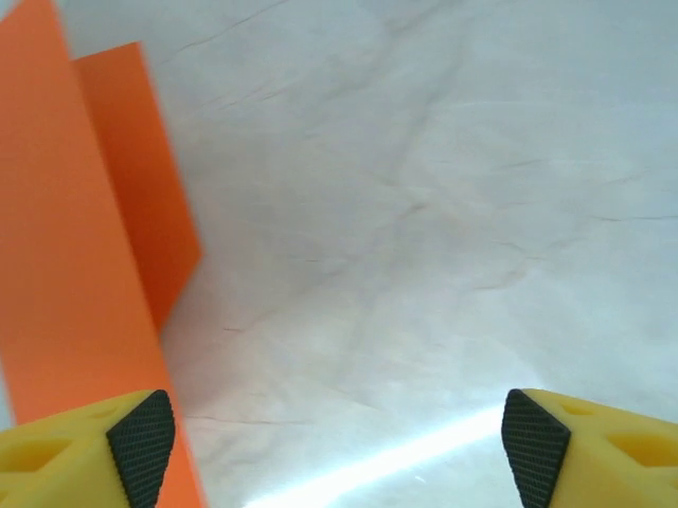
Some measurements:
What's the range from the camera to the pale table near <446, 212>? 18.7 centimetres
So how far away from us is pixel <443, 165> in this picture? 18.8 centimetres
how far apart the pale table near <446, 212> and pixel <412, 250> 2.3 centimetres
For the log: distance between pixel <341, 297> and pixel <418, 329>? 3.7 centimetres
Distance, pixel <368, 114> to pixel <463, 147>? 4.6 centimetres
Say the depth of pixel <341, 297>. 18.5 centimetres
Please report the distance between the lens and pixel <368, 114>. 18.7 centimetres
Depth of pixel <463, 147> from the viewer? 18.8 centimetres
